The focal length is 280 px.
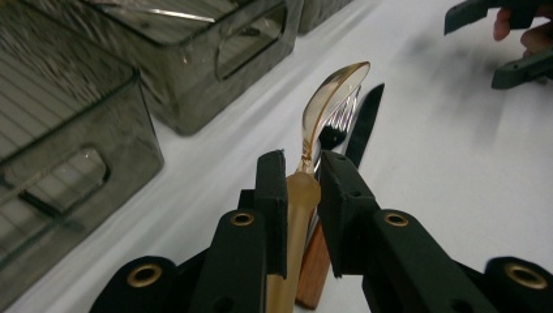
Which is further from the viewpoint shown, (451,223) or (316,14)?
(316,14)

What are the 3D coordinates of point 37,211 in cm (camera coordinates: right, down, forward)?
(-13.7, 3.2, 16.1)

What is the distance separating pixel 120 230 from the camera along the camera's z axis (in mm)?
165

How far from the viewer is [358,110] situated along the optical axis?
0.814 feet

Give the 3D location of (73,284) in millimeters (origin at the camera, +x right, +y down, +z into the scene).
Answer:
(-106, 67, 146)

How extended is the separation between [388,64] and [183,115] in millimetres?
217

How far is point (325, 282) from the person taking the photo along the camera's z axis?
16.4 centimetres

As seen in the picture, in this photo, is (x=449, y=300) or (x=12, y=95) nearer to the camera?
(x=449, y=300)

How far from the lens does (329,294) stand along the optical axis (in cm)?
16.0

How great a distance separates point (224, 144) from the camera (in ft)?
0.69

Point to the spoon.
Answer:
(335, 95)

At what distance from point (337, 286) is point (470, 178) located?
5.68 inches

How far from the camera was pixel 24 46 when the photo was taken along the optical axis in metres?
0.20

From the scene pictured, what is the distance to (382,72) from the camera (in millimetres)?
284

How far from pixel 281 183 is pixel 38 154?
0.09m

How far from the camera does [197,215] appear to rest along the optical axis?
176 mm

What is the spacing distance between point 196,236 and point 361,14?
0.32m

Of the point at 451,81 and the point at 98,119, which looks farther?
the point at 451,81
